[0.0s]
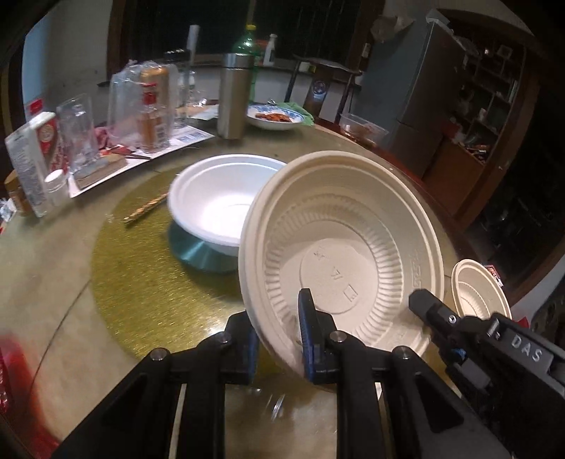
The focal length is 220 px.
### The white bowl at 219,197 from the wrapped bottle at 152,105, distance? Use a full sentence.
The straight-line distance between the white bowl at 219,197 and the wrapped bottle at 152,105 is 24.1 cm.

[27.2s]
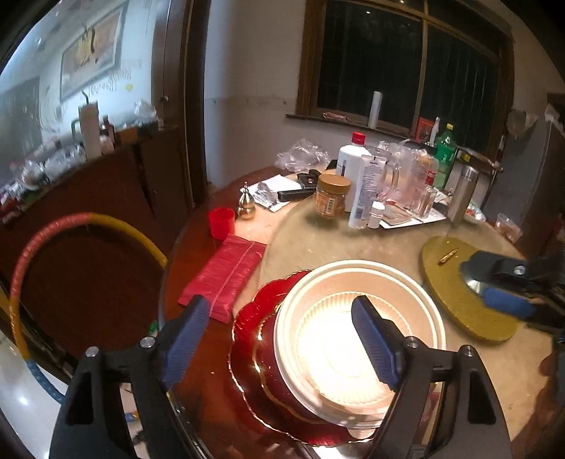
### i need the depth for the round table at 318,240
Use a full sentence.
Along the camera's viewing axis, the round table at 318,240 is 43.3 cm out.

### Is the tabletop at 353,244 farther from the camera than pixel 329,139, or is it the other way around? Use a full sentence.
Of the tabletop at 353,244 and pixel 329,139, the camera is farther from pixel 329,139.

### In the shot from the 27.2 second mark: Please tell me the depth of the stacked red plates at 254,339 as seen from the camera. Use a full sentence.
The stacked red plates at 254,339 lies at roughly 19.7 cm from the camera.

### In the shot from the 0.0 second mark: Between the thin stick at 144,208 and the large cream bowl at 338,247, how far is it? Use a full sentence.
In the real scene, the large cream bowl at 338,247 and the thin stick at 144,208 are separated by 23.3 cm, point to point.

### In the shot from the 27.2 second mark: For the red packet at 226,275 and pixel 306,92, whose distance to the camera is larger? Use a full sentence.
Depth comparison of the red packet at 226,275 and pixel 306,92: the farther is pixel 306,92.

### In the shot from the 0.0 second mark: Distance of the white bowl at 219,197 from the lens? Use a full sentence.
The depth of the white bowl at 219,197 is 25.2 cm.

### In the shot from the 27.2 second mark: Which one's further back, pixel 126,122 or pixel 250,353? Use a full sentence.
Of pixel 126,122 and pixel 250,353, the one with the larger depth is pixel 126,122.

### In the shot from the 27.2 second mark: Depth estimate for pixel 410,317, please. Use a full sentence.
Pixel 410,317 is at a depth of 17.1 cm.

